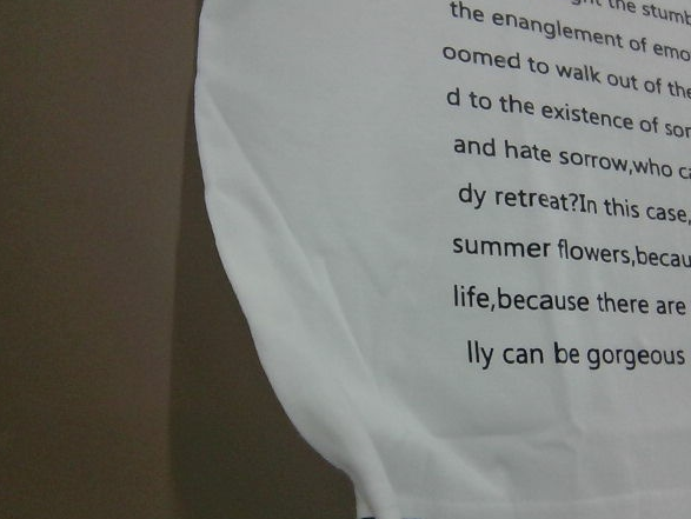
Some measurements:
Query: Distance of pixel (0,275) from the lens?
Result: Around 18.5 centimeters.
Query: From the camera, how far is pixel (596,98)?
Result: 26.3 centimeters, roughly.
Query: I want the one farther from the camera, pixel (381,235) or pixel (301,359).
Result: That would be pixel (381,235).
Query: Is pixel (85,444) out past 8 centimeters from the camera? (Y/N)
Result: Y
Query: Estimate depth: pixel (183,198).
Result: I'd estimate 20.5 centimeters.
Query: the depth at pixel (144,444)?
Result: The camera is 18.5 centimeters from pixel (144,444).
